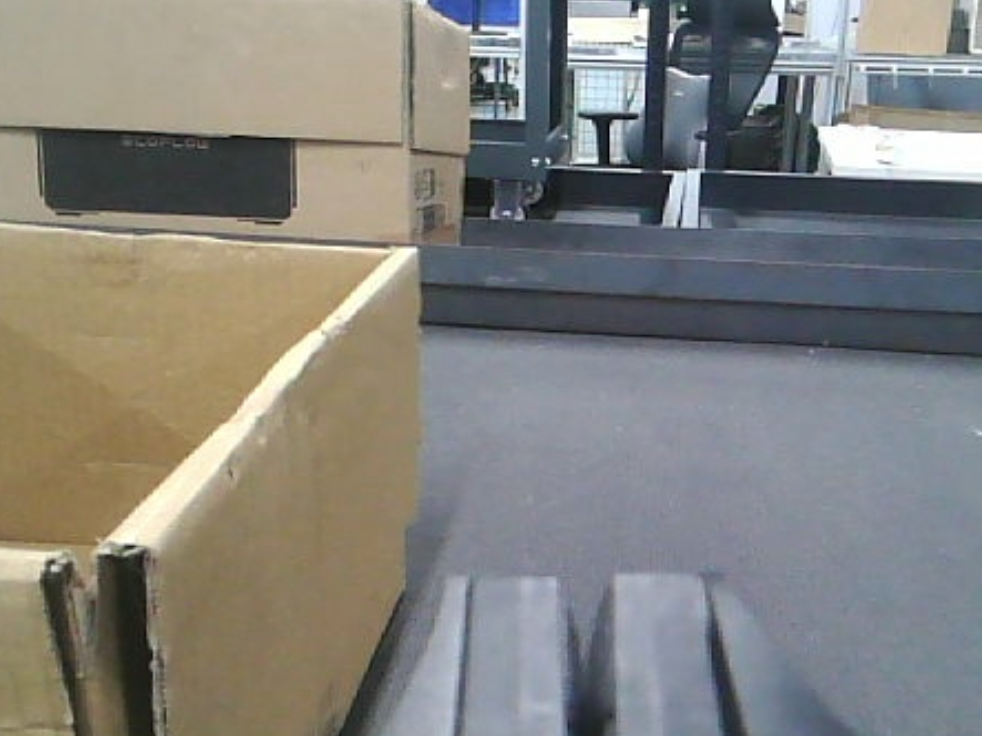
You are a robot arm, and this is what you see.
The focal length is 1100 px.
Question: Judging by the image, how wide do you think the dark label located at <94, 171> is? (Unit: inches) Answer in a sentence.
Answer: To grasp the dark label located at <94, 171>, the gripper must open about 3 inches.

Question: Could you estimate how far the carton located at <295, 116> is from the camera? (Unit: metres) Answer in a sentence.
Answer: The distance between the lens and the carton located at <295, 116> is 1.02 metres.

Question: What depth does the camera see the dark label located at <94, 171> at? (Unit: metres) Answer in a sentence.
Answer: From the lens, the dark label located at <94, 171> is about 1.06 metres away.

